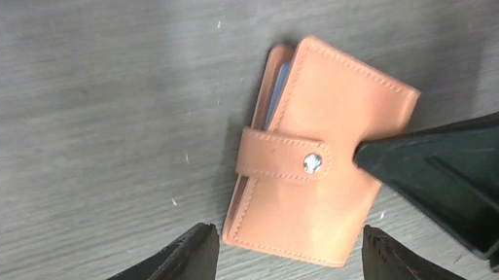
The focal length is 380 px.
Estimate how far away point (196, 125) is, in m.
0.179
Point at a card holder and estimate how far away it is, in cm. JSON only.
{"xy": [302, 198], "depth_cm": 19.1}
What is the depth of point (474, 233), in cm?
18.3
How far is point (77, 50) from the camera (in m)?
0.150
